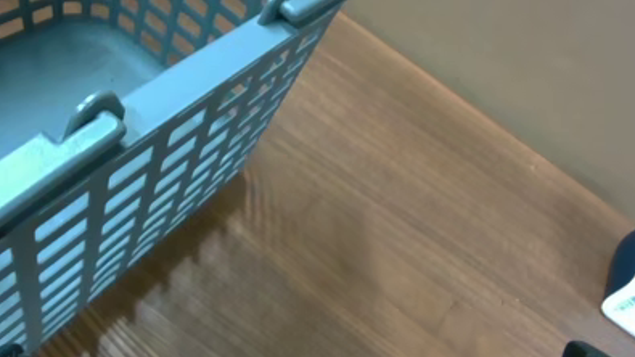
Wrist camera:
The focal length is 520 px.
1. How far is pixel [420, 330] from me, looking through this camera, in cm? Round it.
48 cm, roughly.
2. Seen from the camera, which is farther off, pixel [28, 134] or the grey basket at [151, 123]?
The more distant is pixel [28, 134].
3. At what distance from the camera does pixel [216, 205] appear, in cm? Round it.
It's about 48 cm away.
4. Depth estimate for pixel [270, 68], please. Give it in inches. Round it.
Depth: 12 in.
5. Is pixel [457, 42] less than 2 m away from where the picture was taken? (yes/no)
Yes.
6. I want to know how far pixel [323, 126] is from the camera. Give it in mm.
Roughly 583 mm.
